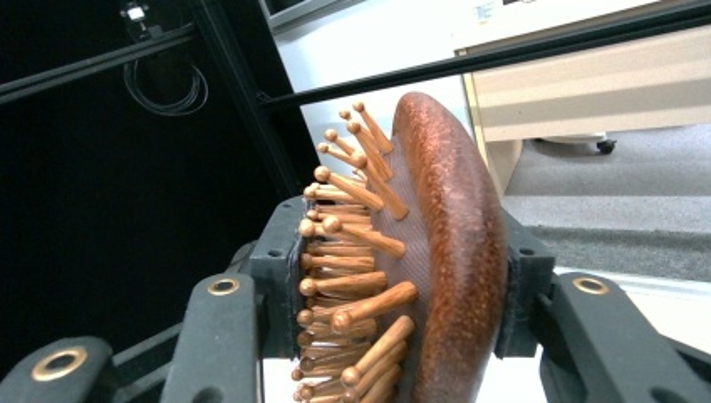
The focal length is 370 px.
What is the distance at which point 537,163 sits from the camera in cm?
168.4

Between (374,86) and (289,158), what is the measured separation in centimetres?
56.6

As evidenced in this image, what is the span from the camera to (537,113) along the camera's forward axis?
1.21 m

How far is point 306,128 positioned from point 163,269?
731 millimetres

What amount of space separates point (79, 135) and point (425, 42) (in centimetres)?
111.6

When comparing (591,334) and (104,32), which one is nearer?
(591,334)

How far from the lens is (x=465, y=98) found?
50.19 inches

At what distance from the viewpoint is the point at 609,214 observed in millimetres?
1270

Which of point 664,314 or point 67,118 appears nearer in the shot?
point 664,314

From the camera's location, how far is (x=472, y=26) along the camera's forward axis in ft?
3.71

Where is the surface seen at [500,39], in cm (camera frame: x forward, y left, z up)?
(103.6, -41.7, 46.2)

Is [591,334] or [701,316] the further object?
[701,316]

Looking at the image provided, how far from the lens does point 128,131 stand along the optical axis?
119.4 cm

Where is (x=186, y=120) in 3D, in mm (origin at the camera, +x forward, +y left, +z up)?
(1333, 615, 298)

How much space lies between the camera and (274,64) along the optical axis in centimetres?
131.3

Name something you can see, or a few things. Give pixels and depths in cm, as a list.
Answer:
- hairbrush [436,252]: 6.8 cm

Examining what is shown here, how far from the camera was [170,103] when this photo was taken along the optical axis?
1289mm

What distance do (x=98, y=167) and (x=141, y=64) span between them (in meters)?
0.37
